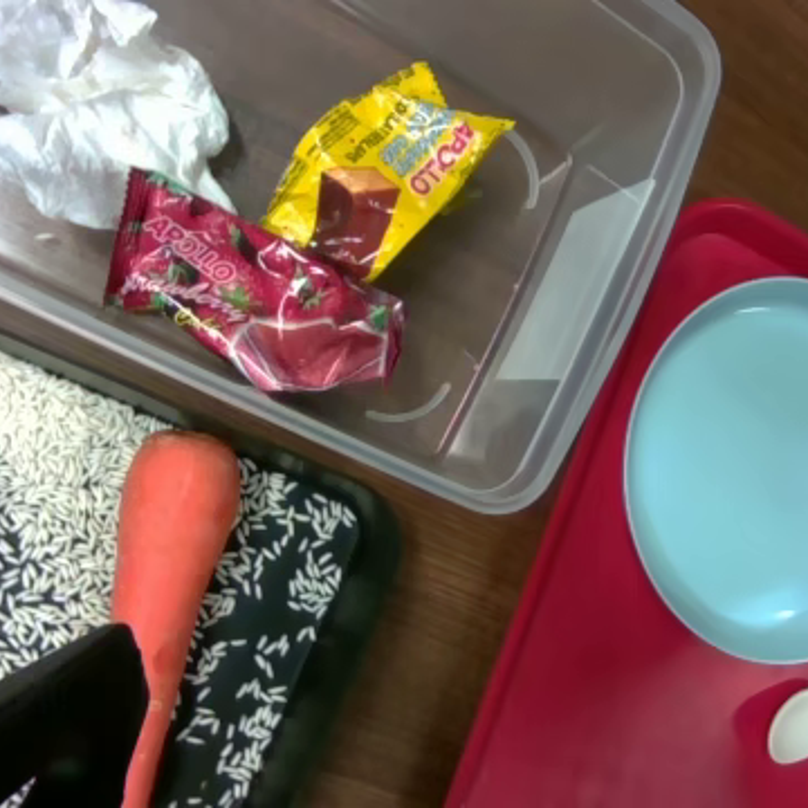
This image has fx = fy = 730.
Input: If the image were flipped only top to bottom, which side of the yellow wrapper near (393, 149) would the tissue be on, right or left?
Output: Left
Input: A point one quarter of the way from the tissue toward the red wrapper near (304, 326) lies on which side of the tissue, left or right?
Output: Right
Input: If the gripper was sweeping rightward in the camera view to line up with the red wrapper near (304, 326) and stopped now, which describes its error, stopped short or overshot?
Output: Overshot
